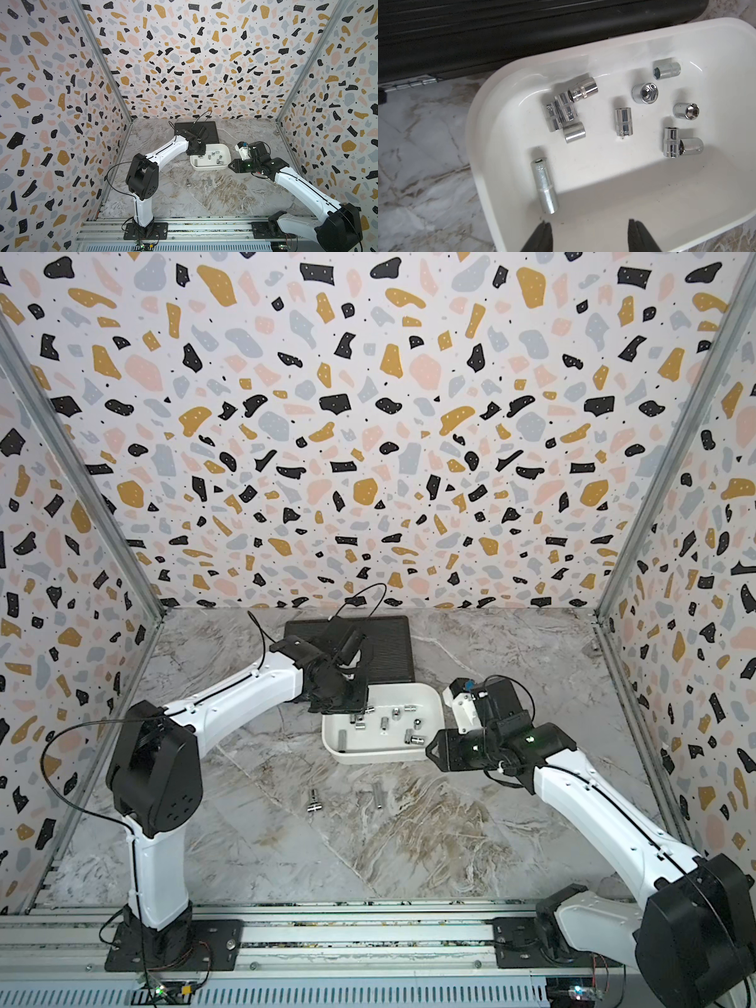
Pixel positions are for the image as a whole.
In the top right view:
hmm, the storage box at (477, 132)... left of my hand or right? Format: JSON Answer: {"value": "left"}
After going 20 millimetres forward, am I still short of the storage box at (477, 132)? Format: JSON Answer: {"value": true}
